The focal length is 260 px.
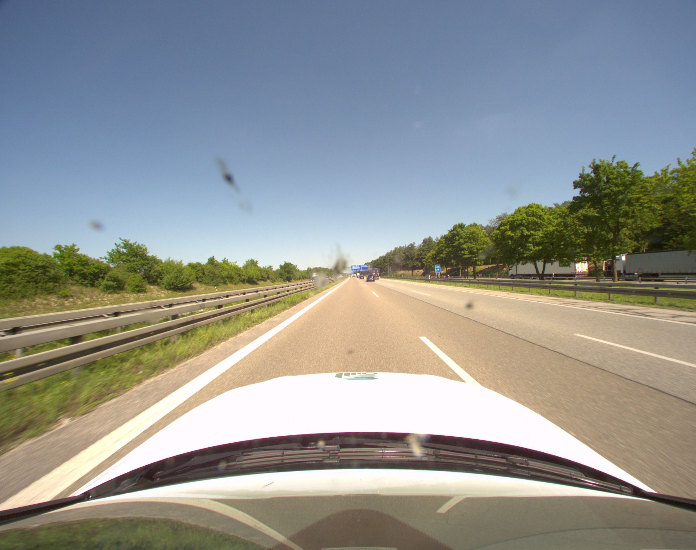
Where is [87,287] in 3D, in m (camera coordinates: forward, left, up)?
(31.06, 31.67, -1.69)

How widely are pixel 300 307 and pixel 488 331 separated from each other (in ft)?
28.0

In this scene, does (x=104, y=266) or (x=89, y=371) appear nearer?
(x=89, y=371)

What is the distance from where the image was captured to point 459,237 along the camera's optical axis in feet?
162

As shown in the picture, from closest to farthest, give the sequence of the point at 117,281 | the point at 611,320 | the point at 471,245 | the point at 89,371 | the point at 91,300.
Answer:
the point at 89,371 < the point at 611,320 < the point at 91,300 < the point at 117,281 < the point at 471,245

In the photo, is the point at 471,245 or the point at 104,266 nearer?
the point at 104,266

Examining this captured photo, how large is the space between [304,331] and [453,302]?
918cm

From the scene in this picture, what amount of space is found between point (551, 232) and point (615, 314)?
2796cm

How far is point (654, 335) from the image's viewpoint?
5908mm

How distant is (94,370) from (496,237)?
39519mm

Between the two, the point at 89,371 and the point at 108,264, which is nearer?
the point at 89,371

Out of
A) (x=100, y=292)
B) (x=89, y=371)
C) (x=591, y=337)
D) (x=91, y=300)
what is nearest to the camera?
(x=89, y=371)

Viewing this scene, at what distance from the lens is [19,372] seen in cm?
289

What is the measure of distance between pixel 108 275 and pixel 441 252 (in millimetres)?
58251

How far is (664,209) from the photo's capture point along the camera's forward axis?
56.4 ft

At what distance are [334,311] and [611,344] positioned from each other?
807 centimetres

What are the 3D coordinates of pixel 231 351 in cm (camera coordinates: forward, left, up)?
(530, 248, -157)

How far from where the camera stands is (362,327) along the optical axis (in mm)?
7458

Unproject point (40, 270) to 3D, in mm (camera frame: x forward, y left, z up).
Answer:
(26435, 31684, 307)

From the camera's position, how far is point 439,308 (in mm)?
11330

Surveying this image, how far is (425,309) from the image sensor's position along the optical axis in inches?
436

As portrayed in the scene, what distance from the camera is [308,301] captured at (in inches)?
609

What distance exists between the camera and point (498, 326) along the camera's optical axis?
724 cm
